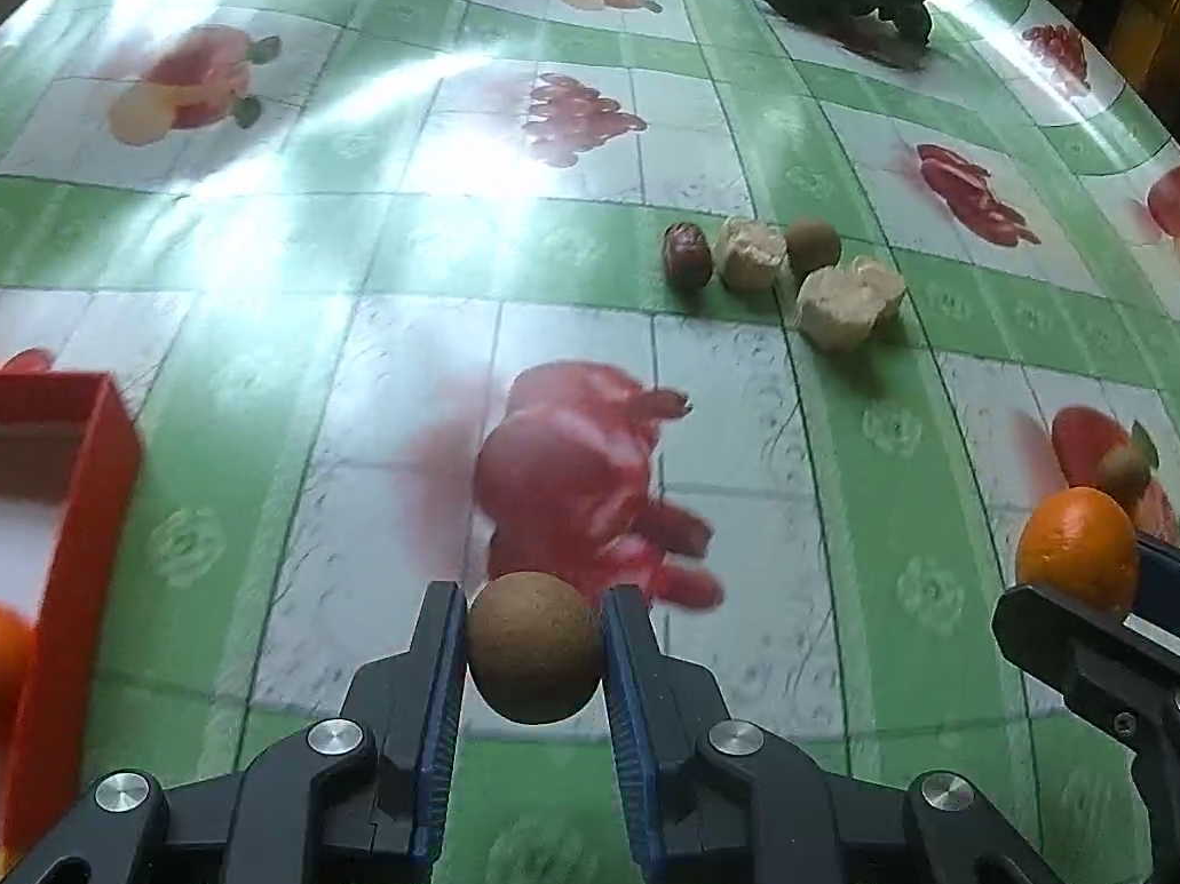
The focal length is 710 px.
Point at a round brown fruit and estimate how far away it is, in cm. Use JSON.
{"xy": [536, 646], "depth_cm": 10.7}
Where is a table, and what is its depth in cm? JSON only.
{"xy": [333, 209], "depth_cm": 25.5}
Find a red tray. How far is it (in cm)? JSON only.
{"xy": [81, 484], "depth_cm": 14.5}
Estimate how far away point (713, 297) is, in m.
0.235
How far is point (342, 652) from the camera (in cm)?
15.7
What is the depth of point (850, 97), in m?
0.354
